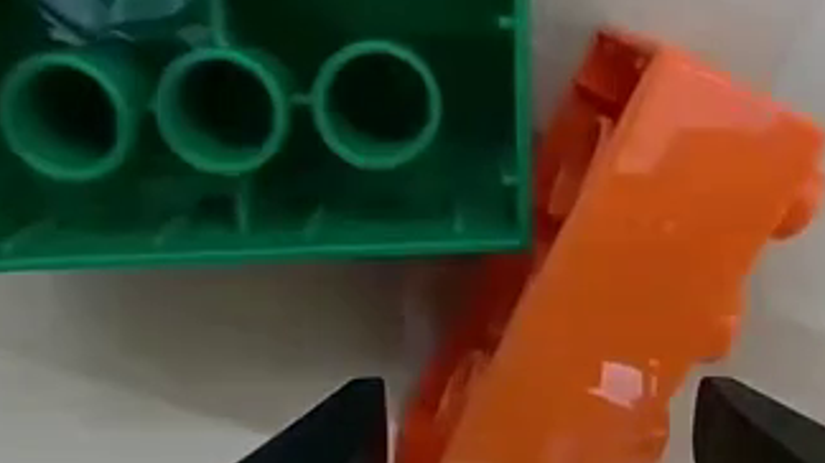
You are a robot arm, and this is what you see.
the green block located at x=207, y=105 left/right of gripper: Left
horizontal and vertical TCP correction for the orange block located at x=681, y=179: 1.0 centimeters to the right, then 3.5 centimeters up
